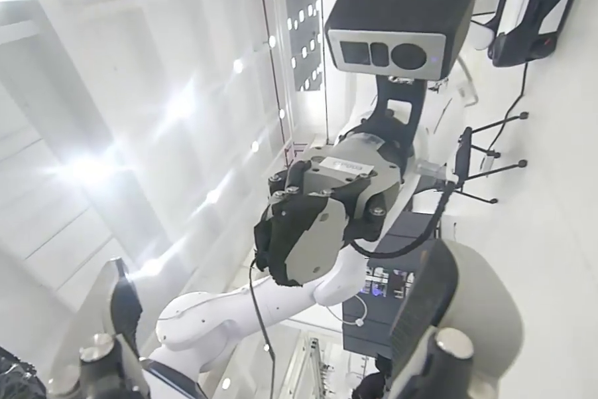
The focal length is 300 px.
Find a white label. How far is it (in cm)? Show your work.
Pixel: (329, 162)
Edges: (322, 161), (371, 172)
Apparent size = sqrt((371 - 322)**2 + (172 - 161)**2) = 50 px
Real size ~ 3.5 cm
Depth = focal length * real size / apparent size = 300 * 3.5 / 50 = 21.0 cm
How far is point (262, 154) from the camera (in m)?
7.774
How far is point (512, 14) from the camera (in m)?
1.991
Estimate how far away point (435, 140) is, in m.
0.279
